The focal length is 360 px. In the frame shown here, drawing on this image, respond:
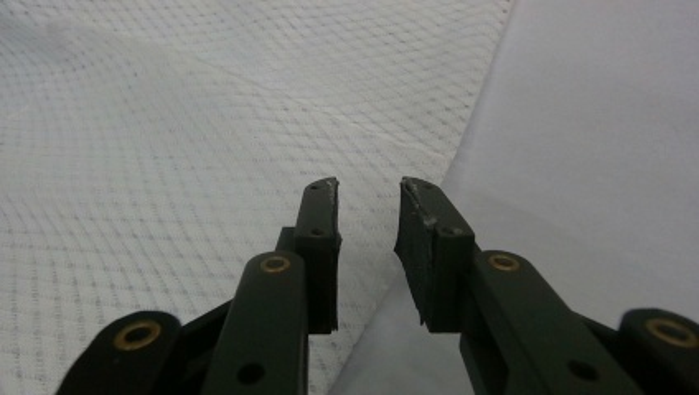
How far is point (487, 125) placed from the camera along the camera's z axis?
0.14m

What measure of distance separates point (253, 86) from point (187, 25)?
0.224ft

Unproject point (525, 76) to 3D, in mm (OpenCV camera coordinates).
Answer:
(71, -49, 144)

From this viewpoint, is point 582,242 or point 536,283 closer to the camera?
point 536,283

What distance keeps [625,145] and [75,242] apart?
21.4 centimetres

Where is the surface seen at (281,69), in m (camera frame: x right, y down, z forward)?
(-0.033, -0.063, 0.176)

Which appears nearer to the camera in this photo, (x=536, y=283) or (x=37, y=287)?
(x=536, y=283)

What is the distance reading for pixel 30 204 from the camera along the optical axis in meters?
0.16

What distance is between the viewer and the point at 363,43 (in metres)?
0.17

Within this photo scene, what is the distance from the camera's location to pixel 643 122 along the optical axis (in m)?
0.13

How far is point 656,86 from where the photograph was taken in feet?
0.44

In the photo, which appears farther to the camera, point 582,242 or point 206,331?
point 582,242

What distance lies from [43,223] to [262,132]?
4.02 inches

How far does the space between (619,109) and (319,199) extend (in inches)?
4.74

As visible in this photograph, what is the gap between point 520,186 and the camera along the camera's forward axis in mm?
129

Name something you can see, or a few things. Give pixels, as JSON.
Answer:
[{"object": "mesh", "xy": [165, 124]}]

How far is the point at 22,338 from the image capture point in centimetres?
13.0

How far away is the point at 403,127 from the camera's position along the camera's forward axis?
0.15 m
